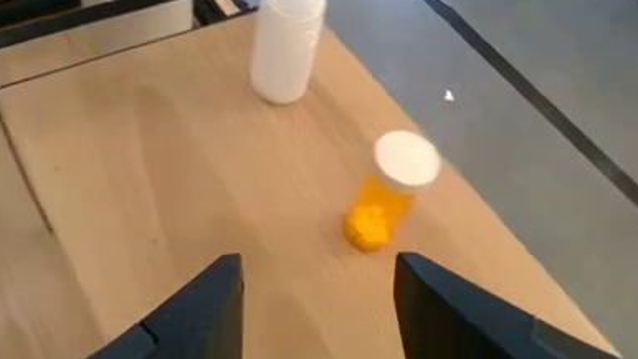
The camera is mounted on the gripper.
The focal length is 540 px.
1. Looking at this photo, what's the depth of the white bottle at pixel (286,40)? Report lengths in mm.
263
2. quick check: the orange-yellow bottle at pixel (387,194) left or right of the tool tip
right
3. Could you estimate how far the orange-yellow bottle at pixel (387,194) is from the camera? Report lengths in mm.
215
4. For alignment with the white bottle at pixel (286,40), how should the TCP move sideways and vertically in the tool frame? Report lengths in mm. Use signs: + is right and down.
[-6, -29]
